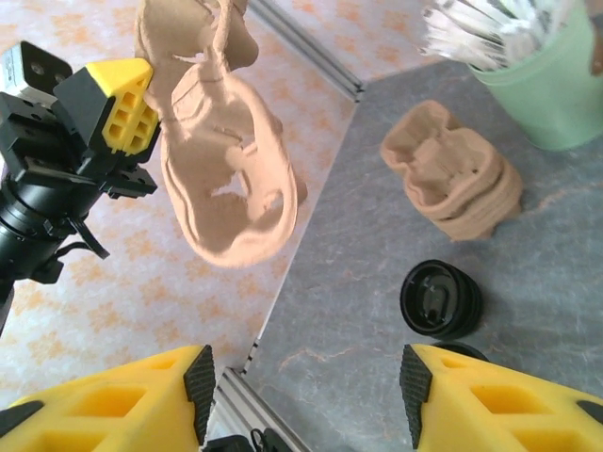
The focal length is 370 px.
### How far into the scene is the spot at (154, 118), counting from the camera?
The camera is 27.2 centimeters from the spot at (154, 118).

### How far is the spot at (211, 139) from where the picture was taken?
I'd estimate 24.7 centimeters.

### The spot at (124, 173) — depth?
The depth is 28.1 centimeters.

